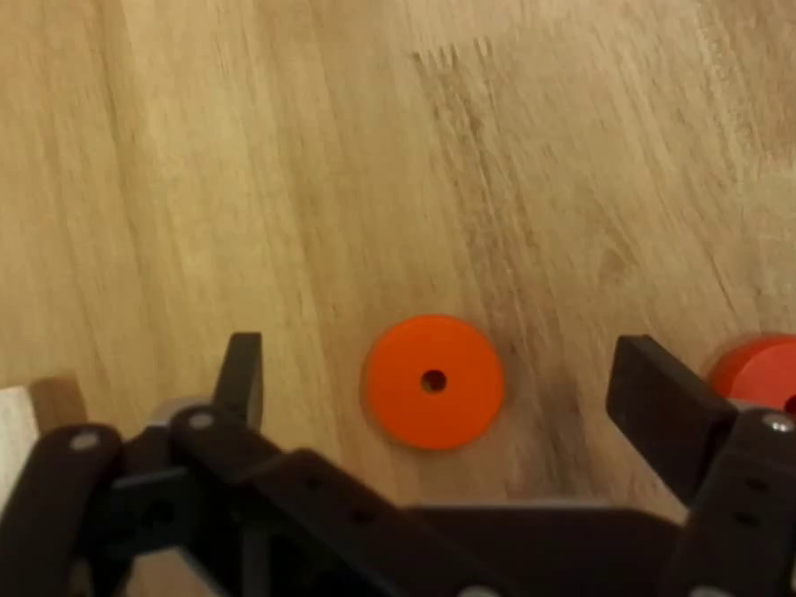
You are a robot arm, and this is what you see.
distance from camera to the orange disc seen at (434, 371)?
The orange disc seen at (434, 371) sits about 18 cm away.
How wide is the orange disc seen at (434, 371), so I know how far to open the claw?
Probably around 4 cm.
